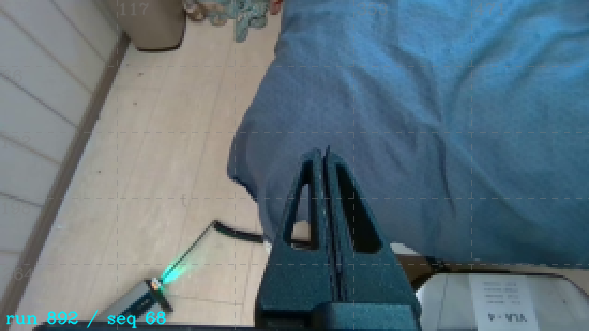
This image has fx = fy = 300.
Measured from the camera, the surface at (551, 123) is 10.7 inches away.
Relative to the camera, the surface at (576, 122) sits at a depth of 10.7 inches.
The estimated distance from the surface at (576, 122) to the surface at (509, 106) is 2.4 inches.
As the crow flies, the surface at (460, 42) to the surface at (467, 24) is 1.1 inches.
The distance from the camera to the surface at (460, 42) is 11.7 inches.
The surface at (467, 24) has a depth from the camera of 12.1 inches.
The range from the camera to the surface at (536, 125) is 10.7 inches.
